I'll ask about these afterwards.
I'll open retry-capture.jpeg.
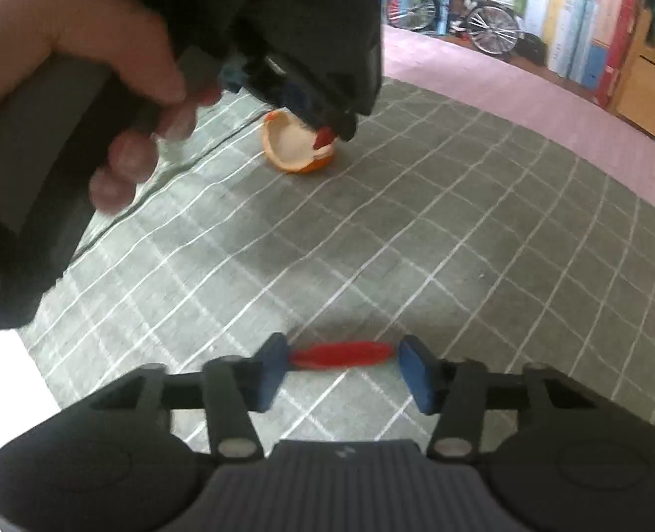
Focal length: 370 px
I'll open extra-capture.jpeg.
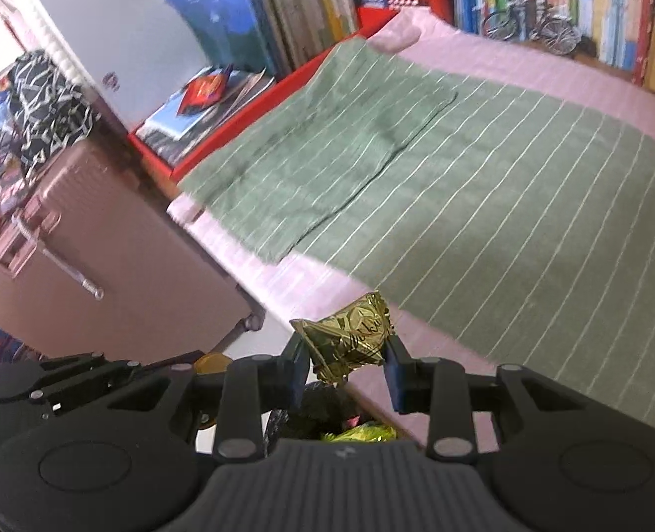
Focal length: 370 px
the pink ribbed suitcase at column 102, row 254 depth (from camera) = 69.6 centimeters
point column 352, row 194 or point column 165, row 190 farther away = point column 165, row 190
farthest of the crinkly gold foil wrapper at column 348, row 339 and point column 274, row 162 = point column 274, row 162
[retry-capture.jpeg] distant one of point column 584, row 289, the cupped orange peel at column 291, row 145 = the cupped orange peel at column 291, row 145
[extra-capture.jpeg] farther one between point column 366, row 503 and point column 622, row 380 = point column 622, row 380
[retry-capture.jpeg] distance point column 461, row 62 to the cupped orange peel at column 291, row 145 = 23.1 centimeters
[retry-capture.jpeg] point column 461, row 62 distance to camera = 33.2 centimeters
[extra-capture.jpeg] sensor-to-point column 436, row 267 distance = 32.9 centimeters
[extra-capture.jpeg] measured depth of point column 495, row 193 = 34.6 centimeters
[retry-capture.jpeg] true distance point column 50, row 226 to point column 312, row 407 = 12.5 centimeters
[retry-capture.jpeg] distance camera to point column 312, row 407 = 15.5 centimeters
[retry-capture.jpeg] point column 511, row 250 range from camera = 19.0 centimeters
